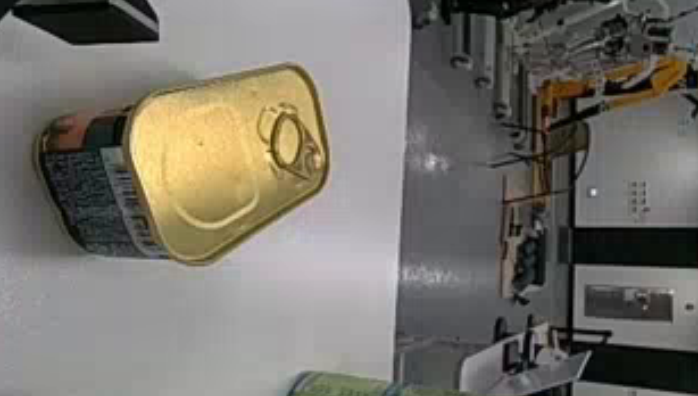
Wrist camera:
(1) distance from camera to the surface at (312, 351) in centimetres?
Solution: Approximately 30.4 cm.
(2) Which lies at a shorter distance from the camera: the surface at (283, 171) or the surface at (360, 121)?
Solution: The surface at (283, 171), I think.
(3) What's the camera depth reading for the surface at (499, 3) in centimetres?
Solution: Around 267.2 cm.
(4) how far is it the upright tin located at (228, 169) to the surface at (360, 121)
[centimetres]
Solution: 20.0 cm
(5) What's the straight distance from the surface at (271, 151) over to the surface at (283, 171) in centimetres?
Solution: 1.0 cm or so.
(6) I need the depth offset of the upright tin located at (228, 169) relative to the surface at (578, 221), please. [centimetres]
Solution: Looks like -654.4 cm.
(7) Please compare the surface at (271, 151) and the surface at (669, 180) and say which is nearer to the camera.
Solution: That's the surface at (271, 151).
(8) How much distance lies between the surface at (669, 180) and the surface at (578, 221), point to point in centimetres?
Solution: Somewhere around 128.0 cm.
